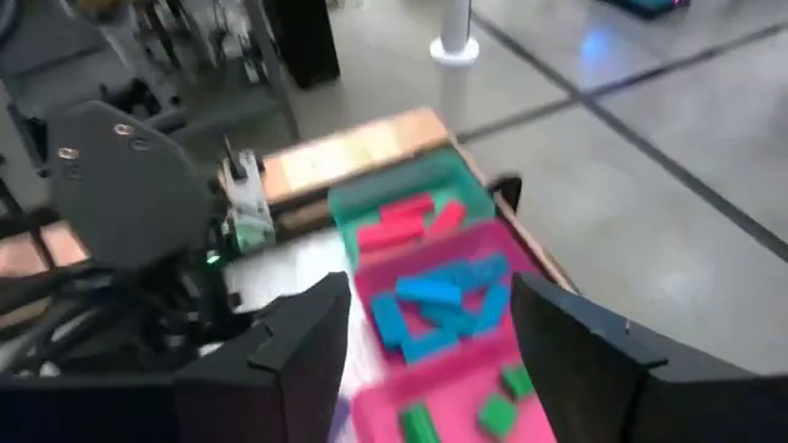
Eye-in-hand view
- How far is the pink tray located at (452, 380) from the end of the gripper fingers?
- I estimate 0.346m.
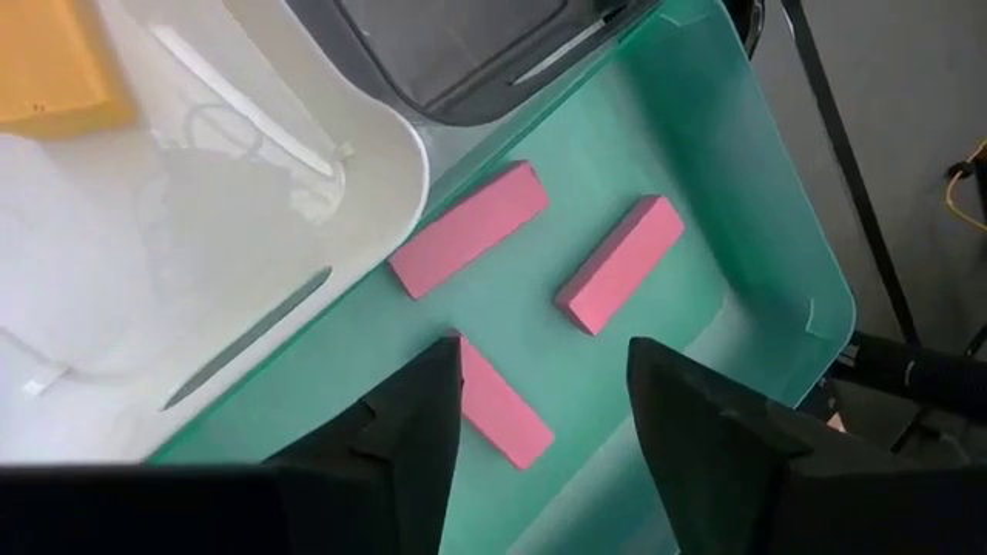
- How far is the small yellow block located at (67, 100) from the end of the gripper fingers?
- I estimate 0.145m.
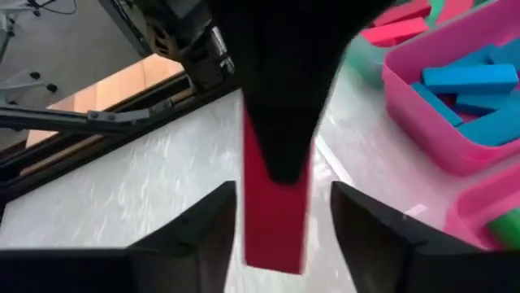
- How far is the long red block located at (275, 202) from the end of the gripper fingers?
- I estimate 0.010m.
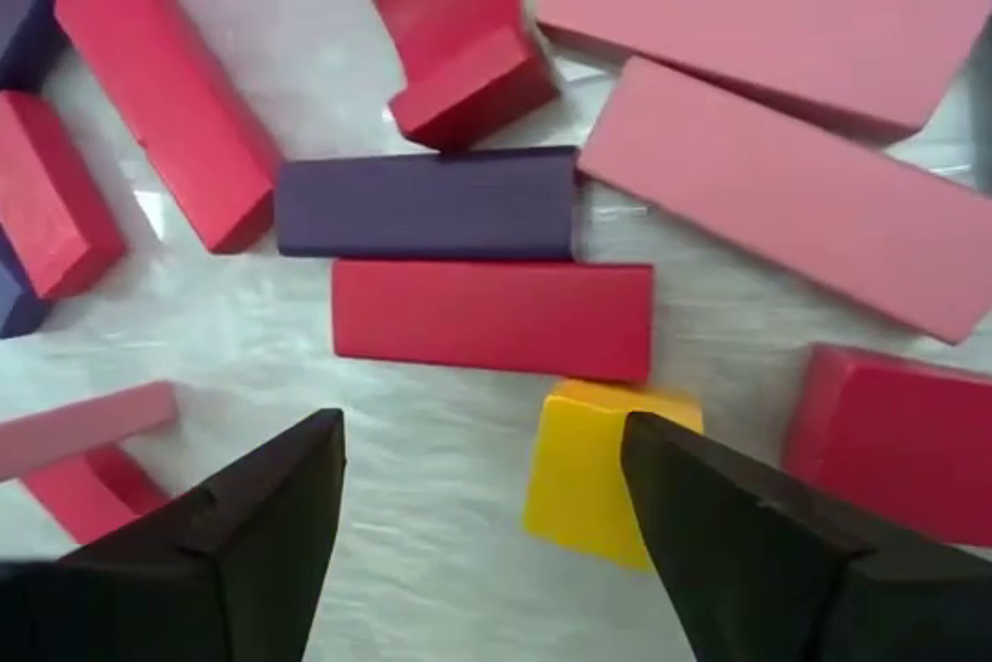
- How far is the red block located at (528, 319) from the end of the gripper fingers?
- I estimate 0.033m.
